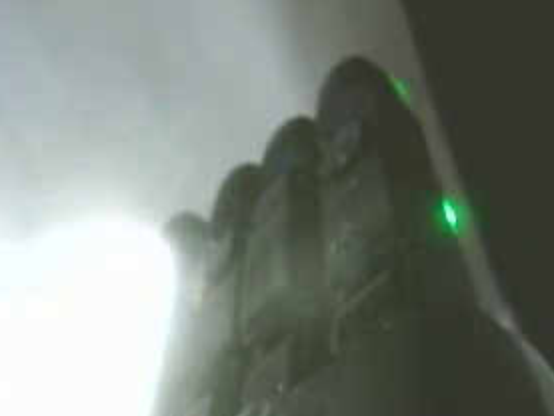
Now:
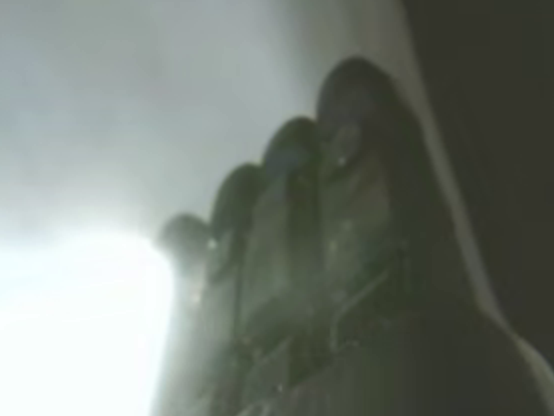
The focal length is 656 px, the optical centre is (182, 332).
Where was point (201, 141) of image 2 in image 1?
[195, 125]
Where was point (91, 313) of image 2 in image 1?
[88, 303]
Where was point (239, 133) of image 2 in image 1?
[233, 116]
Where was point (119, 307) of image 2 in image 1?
[116, 296]
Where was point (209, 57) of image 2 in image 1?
[201, 39]
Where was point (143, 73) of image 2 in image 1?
[135, 57]
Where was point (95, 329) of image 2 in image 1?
[92, 319]
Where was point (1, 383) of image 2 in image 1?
out of view
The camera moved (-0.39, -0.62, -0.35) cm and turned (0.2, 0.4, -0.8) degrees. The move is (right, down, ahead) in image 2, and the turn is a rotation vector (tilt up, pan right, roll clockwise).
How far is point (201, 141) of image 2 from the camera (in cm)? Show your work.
Same point in image 1: (195, 125)
Lens distortion: small
With the camera's turn undone = (195, 125) rotated by (-0.2, -0.4, 0.8) degrees = (193, 128)
Shift in y = 128 - 141 = -13 px
Pixels from centre = 128 - 332 = -204 px
Depth = (focal length · move down - pixels from centre · move ahead) / shift = (656 · (-0.62) - (-204) · (-0.35)) / (-13) = (-406.72 - 71.4) / (-13) = -478.12 / (-13) = 36.8 cm
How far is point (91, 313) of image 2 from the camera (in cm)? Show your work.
Same point in image 1: (88, 303)
Lens distortion: small
With the camera's turn undone = (88, 303) rotated by (-0.2, -0.4, 0.8) degrees = (84, 304)
Shift in y = 304 - 313 = -9 px, too small to triangulate
Depth by eye ≈ 45.3 cm
